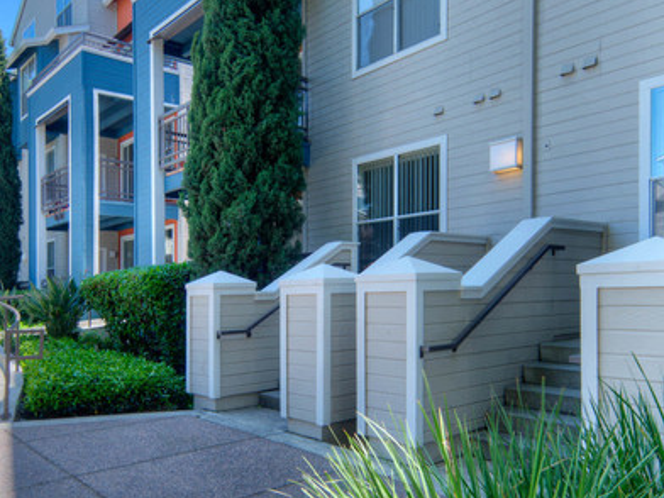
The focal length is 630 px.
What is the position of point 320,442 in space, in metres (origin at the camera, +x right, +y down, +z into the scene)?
(-0.10, 1.60, 5.29)

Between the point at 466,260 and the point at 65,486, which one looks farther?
the point at 466,260

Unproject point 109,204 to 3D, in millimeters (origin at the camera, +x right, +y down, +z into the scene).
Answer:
(-5162, -1040, 14270)

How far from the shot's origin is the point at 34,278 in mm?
16979

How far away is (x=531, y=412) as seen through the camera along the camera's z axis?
16.4 ft

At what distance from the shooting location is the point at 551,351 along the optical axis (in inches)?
216

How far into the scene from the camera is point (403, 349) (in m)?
4.60

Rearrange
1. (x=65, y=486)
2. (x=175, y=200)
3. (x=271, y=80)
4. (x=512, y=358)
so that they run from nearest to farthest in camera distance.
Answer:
(x=65, y=486)
(x=512, y=358)
(x=271, y=80)
(x=175, y=200)

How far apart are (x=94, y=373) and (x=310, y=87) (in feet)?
16.8

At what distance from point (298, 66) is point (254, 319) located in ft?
12.0

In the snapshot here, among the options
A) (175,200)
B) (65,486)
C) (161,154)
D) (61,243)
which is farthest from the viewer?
(61,243)

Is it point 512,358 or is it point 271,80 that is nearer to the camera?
point 512,358

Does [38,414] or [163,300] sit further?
[163,300]

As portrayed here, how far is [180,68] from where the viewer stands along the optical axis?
1472cm

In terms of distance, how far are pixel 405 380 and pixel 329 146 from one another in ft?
16.7

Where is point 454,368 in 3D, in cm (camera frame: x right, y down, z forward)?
(90, 88, 476)

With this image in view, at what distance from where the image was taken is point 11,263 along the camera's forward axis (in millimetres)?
17804

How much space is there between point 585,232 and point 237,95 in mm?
4496

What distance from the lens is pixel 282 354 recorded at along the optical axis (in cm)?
586

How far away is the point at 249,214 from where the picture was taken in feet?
25.8

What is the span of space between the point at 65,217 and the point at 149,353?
8.58m

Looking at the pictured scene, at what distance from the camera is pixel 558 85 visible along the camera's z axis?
21.5 feet

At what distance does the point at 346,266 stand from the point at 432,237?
167cm
